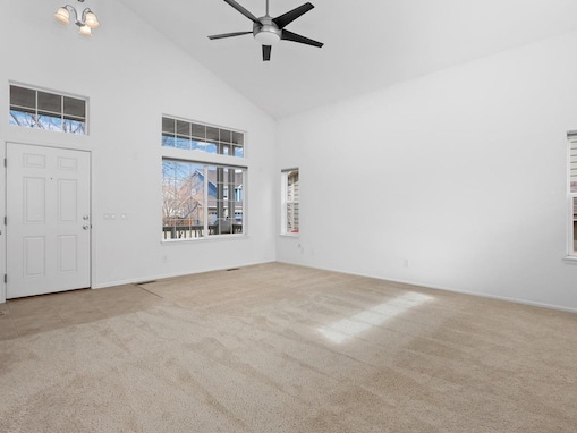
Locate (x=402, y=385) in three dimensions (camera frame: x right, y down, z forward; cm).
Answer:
(79, 116, 219)

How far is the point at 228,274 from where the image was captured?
6.13 meters

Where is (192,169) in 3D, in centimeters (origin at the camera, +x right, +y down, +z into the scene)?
(-188, -93, 649)

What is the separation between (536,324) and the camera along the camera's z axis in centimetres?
325

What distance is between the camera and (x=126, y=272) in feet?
18.1

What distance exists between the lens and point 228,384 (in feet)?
7.46

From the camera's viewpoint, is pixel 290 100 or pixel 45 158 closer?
pixel 45 158

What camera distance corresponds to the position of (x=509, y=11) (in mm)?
3571

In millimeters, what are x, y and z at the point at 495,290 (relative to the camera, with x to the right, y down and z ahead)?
(2795, 996, 4200)

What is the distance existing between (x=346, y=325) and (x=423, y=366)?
1.00 meters

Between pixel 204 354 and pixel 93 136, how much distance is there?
4.11 m

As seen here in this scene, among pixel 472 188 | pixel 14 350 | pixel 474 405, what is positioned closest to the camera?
pixel 474 405

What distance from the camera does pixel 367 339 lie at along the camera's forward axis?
9.86ft

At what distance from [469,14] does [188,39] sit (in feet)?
14.8

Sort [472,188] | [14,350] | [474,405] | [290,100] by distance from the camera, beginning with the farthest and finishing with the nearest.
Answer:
[290,100] → [472,188] → [14,350] → [474,405]

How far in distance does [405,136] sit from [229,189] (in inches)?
148

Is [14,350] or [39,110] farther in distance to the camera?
[39,110]

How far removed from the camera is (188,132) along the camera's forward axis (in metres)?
6.37

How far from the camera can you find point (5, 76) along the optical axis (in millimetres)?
4504

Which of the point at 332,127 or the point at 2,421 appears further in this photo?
the point at 332,127

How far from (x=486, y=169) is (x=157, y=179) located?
207 inches

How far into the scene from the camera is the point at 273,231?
7614 millimetres

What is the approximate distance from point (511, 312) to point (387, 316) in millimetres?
1498
